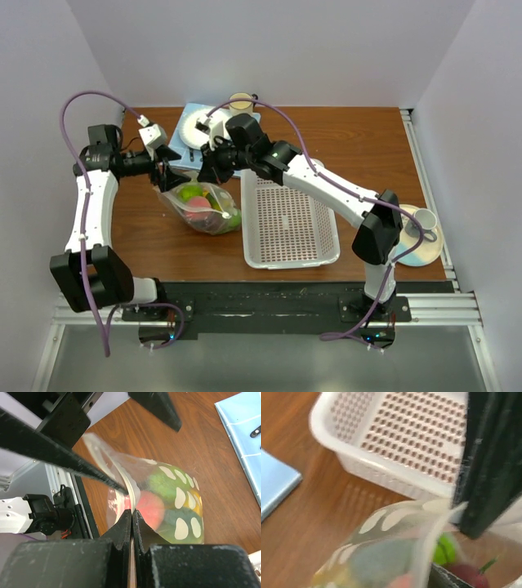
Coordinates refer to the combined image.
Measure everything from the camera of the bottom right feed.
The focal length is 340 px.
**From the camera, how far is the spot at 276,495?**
About 0.394 m.

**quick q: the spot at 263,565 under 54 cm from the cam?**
Yes.

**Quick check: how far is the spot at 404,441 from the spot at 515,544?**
0.198 m

